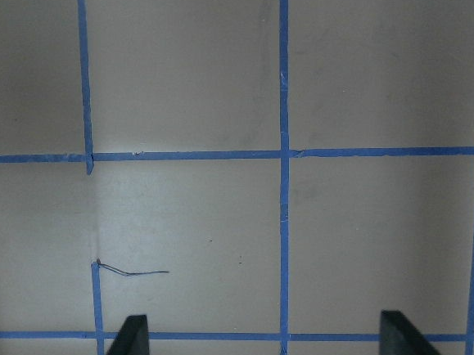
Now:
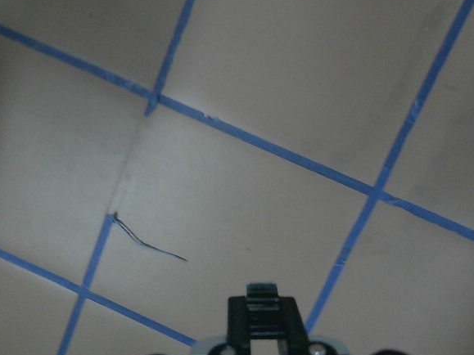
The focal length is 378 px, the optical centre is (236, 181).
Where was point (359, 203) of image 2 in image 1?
[276, 166]
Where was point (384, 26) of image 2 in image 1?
[231, 32]
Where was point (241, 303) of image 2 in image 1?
on the gripper
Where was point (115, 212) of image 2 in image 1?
[97, 259]
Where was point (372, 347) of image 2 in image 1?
[341, 273]
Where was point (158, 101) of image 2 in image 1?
[93, 159]
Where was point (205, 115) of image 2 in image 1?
[133, 153]
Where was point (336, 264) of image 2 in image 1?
[283, 221]
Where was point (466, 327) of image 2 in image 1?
[403, 224]
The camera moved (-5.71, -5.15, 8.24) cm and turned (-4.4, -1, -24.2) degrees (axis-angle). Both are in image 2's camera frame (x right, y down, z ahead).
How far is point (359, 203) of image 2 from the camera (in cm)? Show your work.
Match in image 1: (276, 166)
Lens distortion: small
With the camera's turn undone = (276, 166) rotated by (4.4, 1, 24.2) degrees = (291, 157)
Parallax in x = 291 - 359 = -68 px
Pixels from centre = 291 - 236 = 55 px
Depth = (focal length * move right - pixels from centre * move ahead) / parallax = (378 * (-5.71) - 55 * 8.24) / (-68) = (-2158.38 - 453.2) / (-68) = -2611.58 / (-68) = 38.4 cm
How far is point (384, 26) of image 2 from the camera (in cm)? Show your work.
Match in image 1: (231, 32)
Lens distortion: small
With the camera's turn undone = (231, 32) rotated by (4.4, 1, 24.2) degrees = (307, 11)
Parallax in x = 307 - 384 = -77 px
Pixels from centre = 307 - 236 = 71 px
Depth = (focal length * move right - pixels from centre * move ahead) / parallax = (378 * (-5.71) - 71 * 8.24) / (-77) = (-2158.38 - 585.04) / (-77) = -2743.42 / (-77) = 35.6 cm
